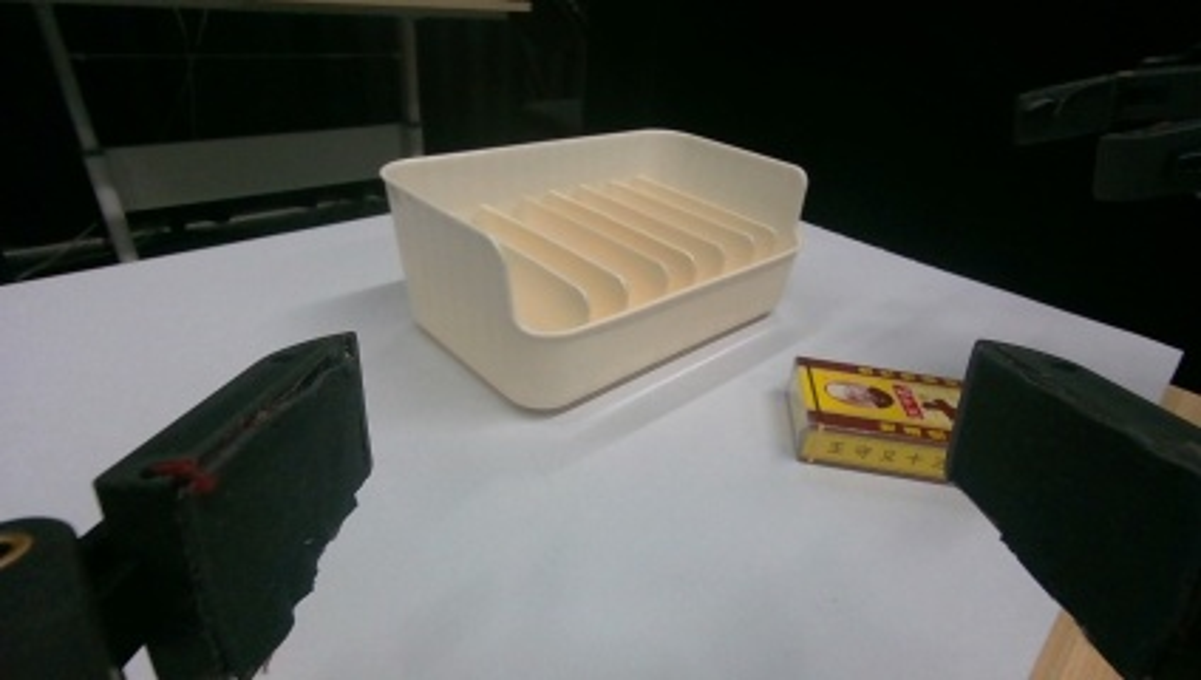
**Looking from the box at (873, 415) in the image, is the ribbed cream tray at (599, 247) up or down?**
up

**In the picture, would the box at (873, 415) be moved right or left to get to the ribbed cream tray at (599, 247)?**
left

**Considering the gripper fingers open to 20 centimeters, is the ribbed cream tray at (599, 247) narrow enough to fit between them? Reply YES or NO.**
NO

